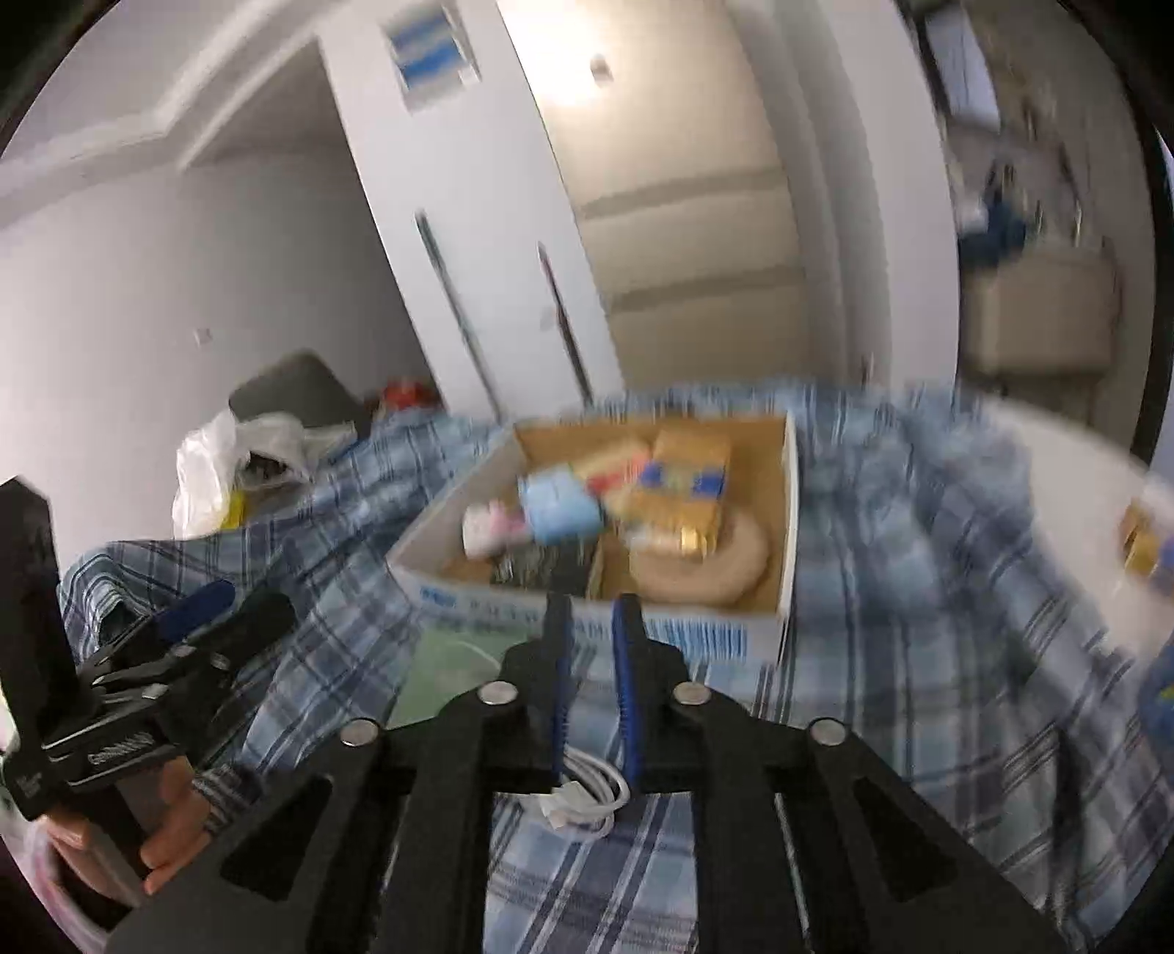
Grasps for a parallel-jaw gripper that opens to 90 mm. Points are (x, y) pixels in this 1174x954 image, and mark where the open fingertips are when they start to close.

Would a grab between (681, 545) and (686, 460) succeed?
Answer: No

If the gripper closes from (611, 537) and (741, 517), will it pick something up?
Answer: Yes

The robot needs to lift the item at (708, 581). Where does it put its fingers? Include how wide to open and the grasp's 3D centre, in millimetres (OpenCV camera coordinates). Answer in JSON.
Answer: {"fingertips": [[608, 522], [746, 507]], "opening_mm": 87, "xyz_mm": [56, 15, 273]}

